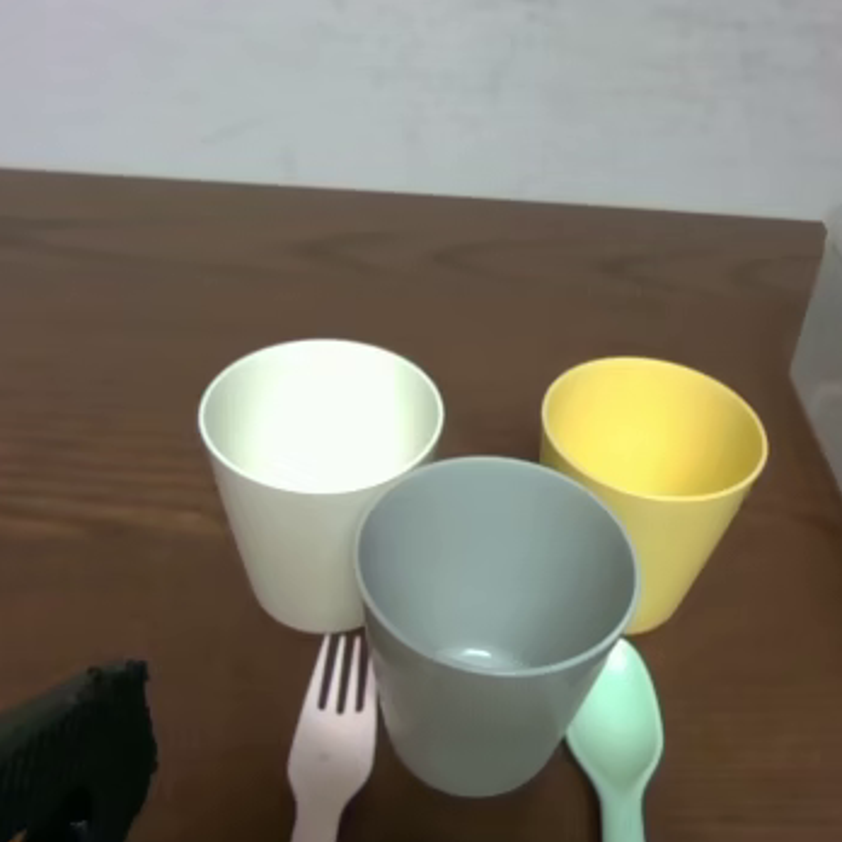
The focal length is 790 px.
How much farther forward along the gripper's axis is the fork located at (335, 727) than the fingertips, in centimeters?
Estimated 11.3 centimeters.

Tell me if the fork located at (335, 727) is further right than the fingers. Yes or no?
no

